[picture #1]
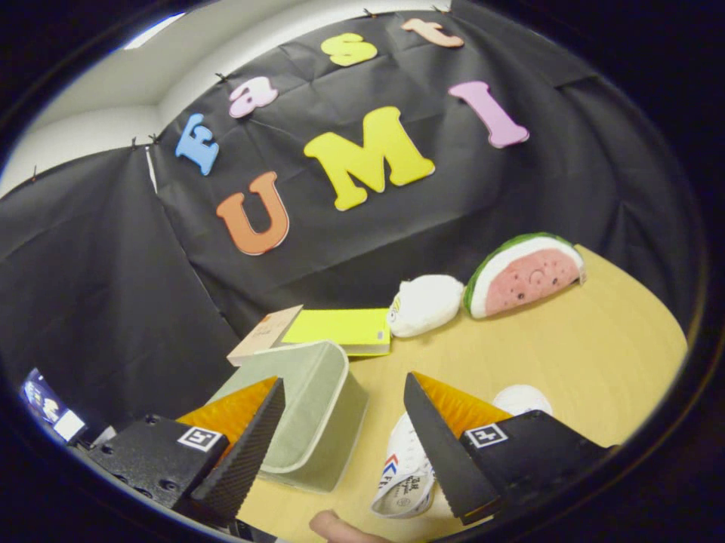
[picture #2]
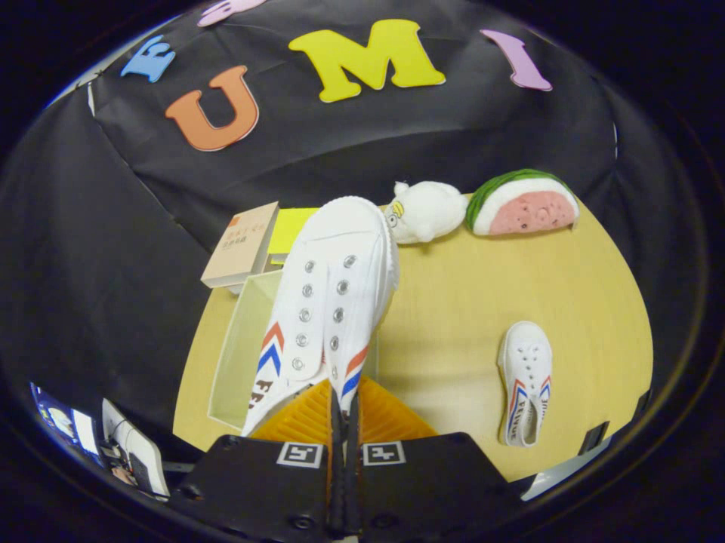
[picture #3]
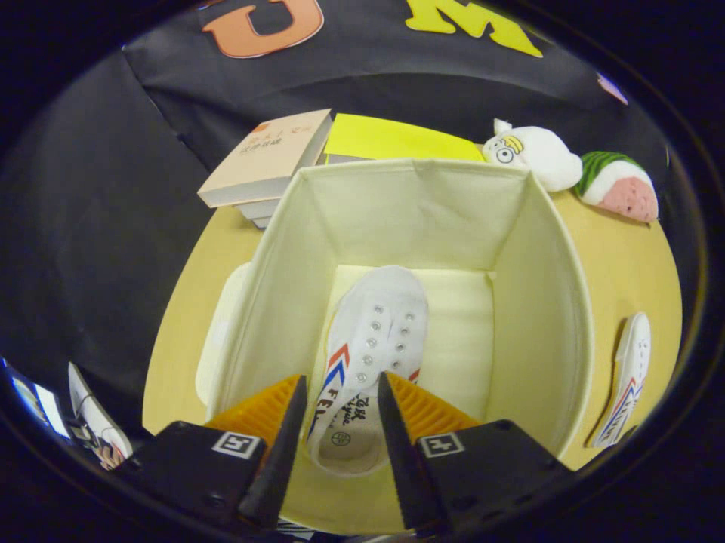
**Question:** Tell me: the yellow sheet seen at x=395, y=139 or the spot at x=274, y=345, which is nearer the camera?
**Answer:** the spot at x=274, y=345

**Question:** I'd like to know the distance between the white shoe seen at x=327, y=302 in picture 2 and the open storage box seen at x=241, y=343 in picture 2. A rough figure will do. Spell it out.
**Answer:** thirty centimetres

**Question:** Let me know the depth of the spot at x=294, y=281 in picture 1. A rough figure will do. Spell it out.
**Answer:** eighty centimetres

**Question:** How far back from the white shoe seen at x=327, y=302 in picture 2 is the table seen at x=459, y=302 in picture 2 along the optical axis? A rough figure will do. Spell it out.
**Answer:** twenty-eight centimetres

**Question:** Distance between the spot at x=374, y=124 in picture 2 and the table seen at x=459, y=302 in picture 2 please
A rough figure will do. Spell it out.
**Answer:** fifty-one centimetres

